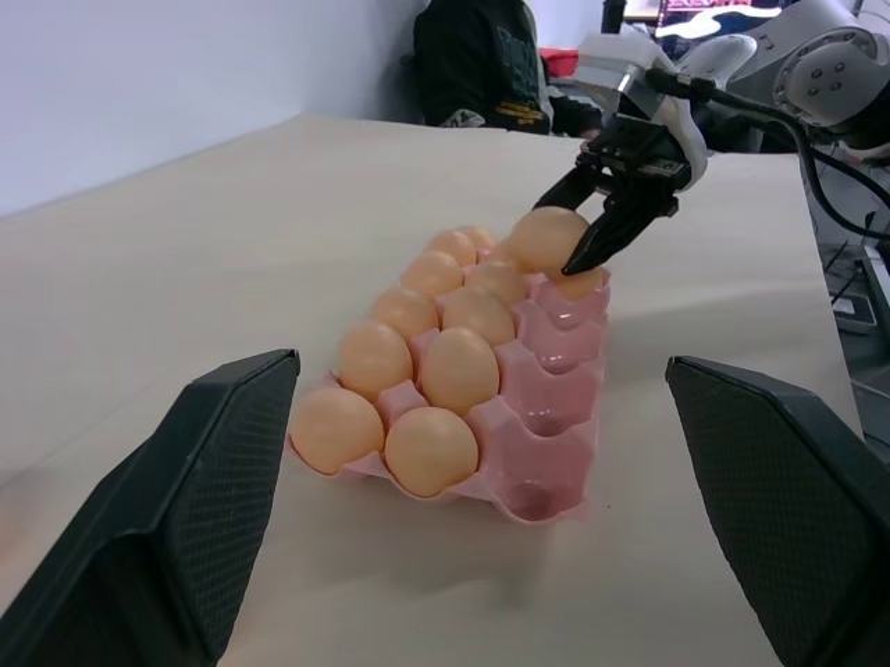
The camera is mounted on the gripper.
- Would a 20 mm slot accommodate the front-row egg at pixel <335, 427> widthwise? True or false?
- false
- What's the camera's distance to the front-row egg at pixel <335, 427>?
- The front-row egg at pixel <335, 427> sits about 233 mm away.
